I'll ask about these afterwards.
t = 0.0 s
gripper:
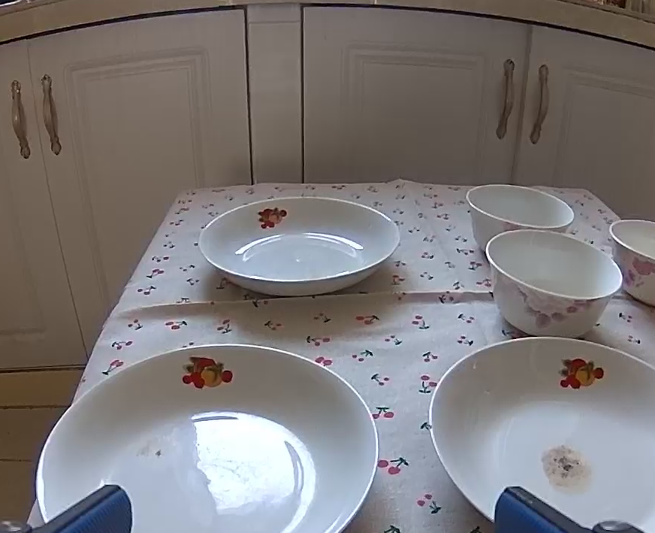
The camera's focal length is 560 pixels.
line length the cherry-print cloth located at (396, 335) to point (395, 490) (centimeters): 15.2
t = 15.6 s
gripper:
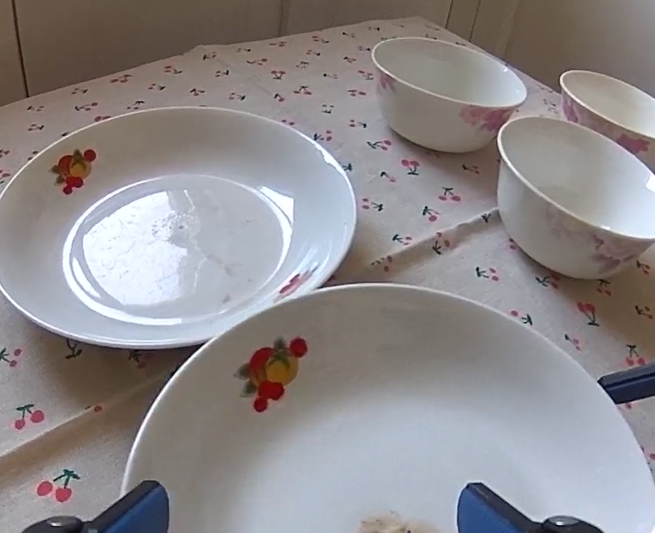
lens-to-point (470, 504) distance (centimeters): 13.5
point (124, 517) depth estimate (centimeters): 11.0
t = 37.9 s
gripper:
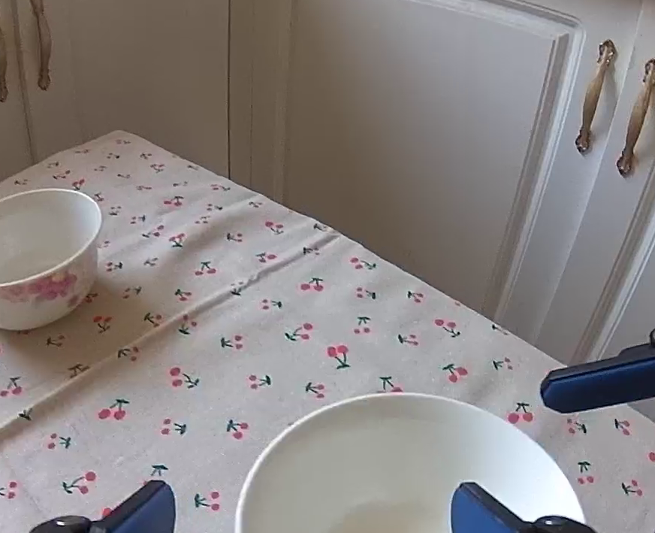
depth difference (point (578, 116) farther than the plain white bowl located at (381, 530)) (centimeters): 43.4
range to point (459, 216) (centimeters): 78.6
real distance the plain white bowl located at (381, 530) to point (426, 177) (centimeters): 67.0
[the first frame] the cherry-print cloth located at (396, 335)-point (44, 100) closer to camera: cherry-print cloth located at (396, 335)
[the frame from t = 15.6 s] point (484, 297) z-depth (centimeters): 28.0
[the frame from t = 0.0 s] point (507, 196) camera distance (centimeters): 57.5
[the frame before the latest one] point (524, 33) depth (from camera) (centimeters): 89.4
